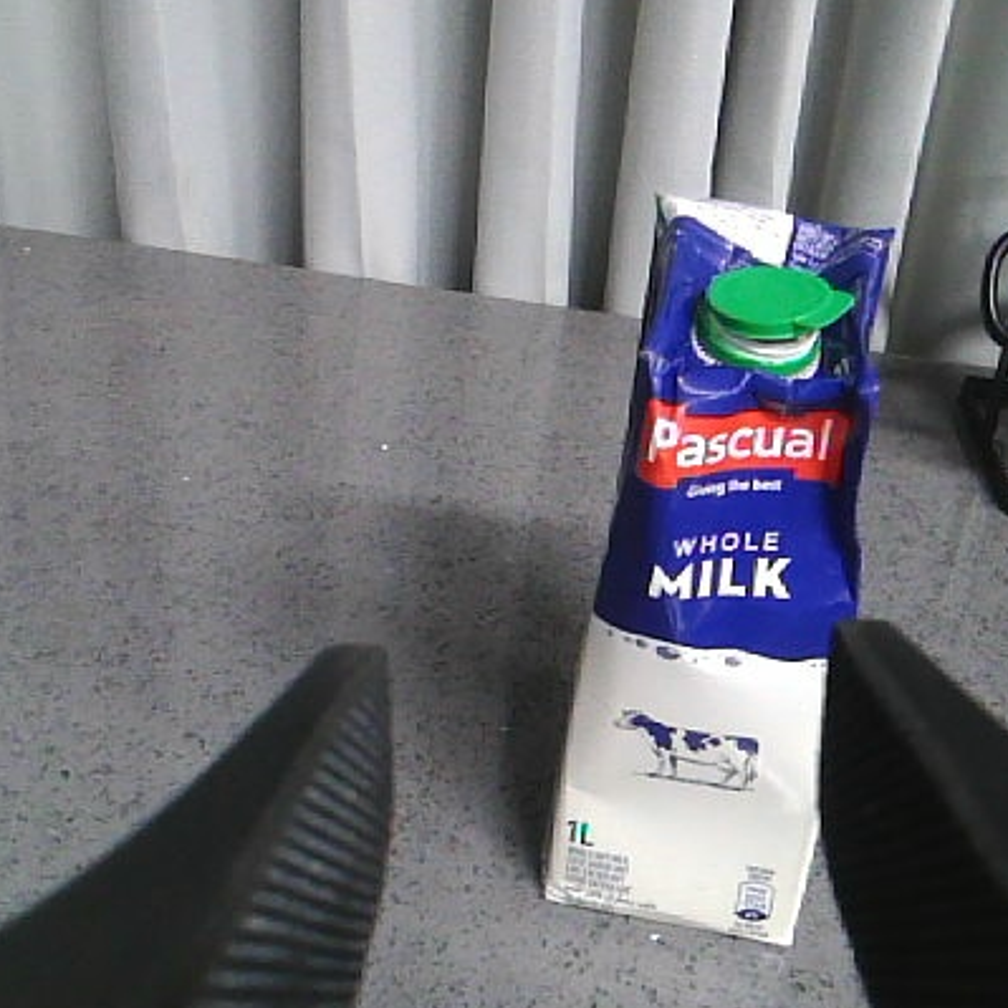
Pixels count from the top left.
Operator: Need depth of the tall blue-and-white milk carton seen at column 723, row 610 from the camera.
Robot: 31.0 cm
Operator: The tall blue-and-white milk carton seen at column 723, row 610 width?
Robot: 6.4 cm
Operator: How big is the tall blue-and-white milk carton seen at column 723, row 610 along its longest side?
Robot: 20.5 cm
